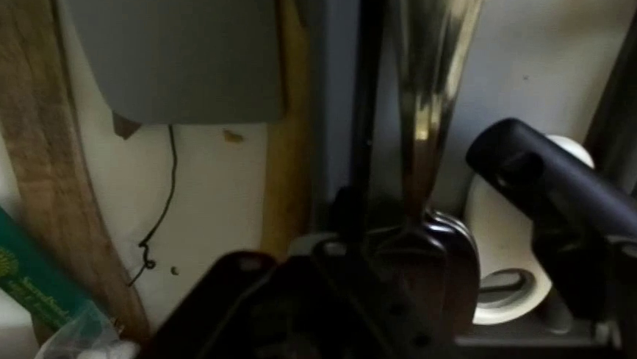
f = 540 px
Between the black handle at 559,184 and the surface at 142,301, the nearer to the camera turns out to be the surface at 142,301.
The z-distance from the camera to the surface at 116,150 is 19 cm.
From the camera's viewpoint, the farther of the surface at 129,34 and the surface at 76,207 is the surface at 76,207.
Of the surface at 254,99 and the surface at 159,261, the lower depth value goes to the surface at 254,99.
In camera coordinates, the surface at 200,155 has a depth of 19 cm.
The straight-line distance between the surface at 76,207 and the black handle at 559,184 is 17 cm.
